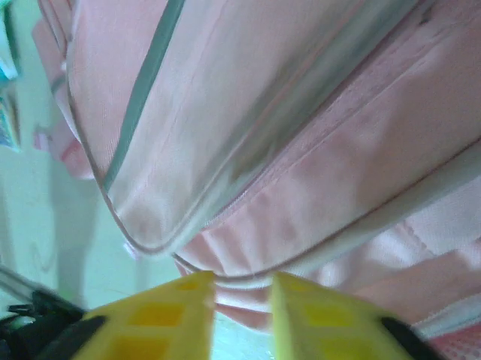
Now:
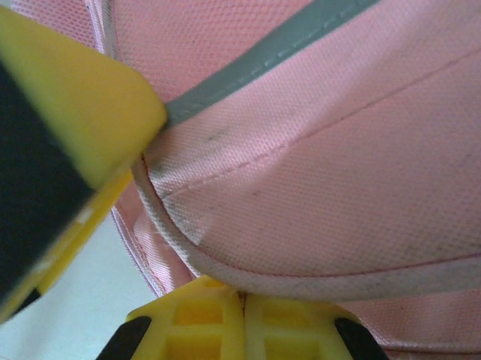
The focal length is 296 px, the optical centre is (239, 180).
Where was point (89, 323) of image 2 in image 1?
[165, 269]
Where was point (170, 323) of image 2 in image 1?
on the gripper
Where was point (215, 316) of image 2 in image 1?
on the gripper
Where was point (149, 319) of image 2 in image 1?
on the gripper
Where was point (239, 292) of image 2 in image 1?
on the gripper
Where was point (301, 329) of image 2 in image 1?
on the gripper
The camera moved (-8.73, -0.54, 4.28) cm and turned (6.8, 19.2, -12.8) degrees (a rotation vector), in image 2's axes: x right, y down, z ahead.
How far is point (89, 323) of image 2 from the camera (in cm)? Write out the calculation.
Same point in image 1: (165, 269)
Lens distortion: small
With the camera's turn undone = (165, 269) rotated by (-6.8, -19.2, 12.8) degrees = (11, 293)
Shift in x = 11 - 89 = -78 px
Pixels from centre = 11 - 239 = -228 px
Depth = (focal length · move right - pixels from centre · move ahead) / shift = (296 · (-8.73) - (-228) · 4.28) / (-78) = (-2584.08 - (-975.84)) / (-78) = -1608.24 / (-78) = 20.6 cm
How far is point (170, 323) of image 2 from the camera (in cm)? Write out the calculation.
Same point in image 1: it moves with the camera, so can't triangulate
Depth ≈ 6.2 cm
